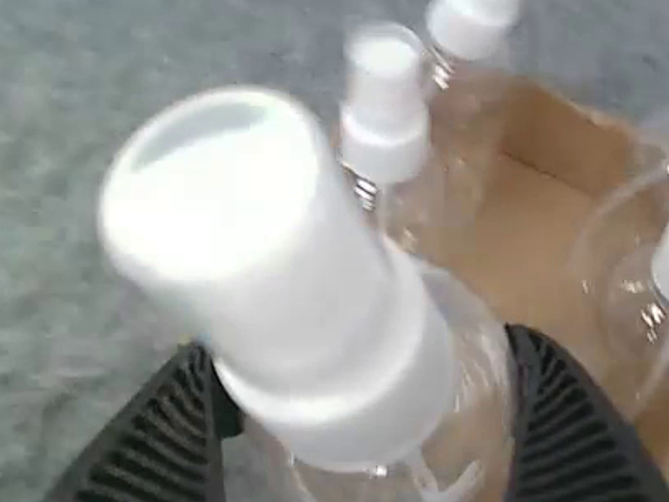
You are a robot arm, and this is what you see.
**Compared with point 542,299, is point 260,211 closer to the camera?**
Yes

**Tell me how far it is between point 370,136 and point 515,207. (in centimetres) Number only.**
14.1

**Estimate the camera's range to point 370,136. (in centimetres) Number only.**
19.0

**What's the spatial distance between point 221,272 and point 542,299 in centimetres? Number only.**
24.4

